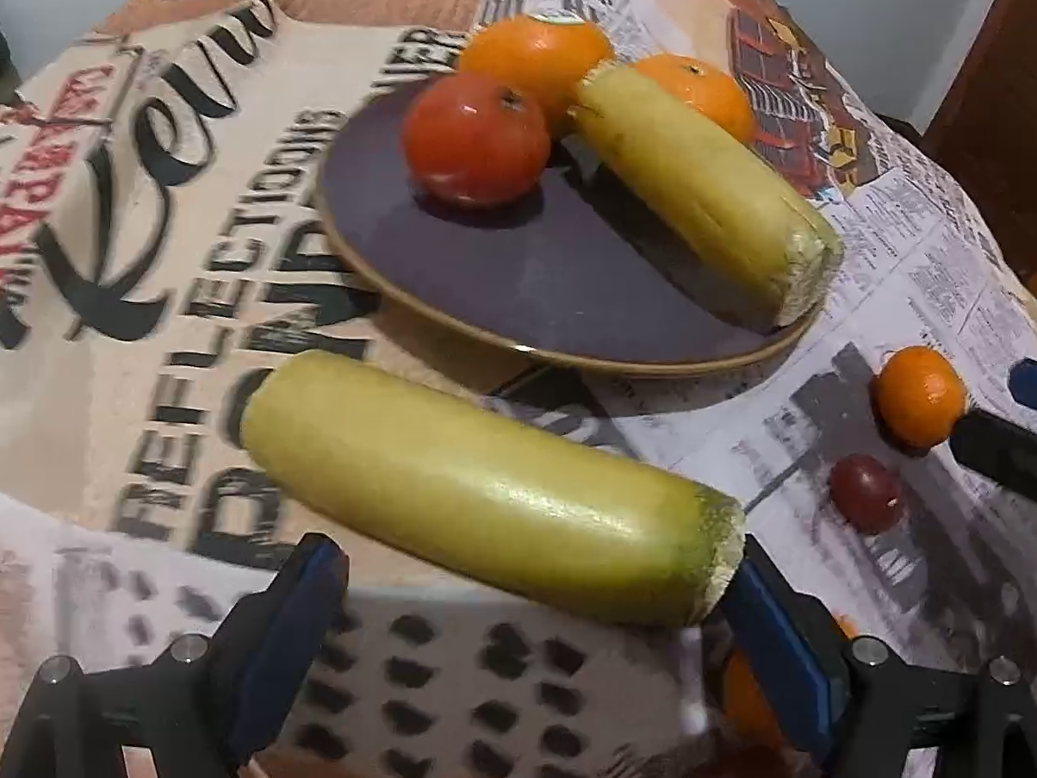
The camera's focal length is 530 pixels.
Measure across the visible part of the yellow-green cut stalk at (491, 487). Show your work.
Actual size ≈ 3.6 cm
Edge pixels: (461, 572), (515, 421)
Size in pixels = √((515 − 461)² + (572 − 421)²) = 160 px
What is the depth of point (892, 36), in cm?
118.3
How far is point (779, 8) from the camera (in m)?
0.372
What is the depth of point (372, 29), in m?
0.276
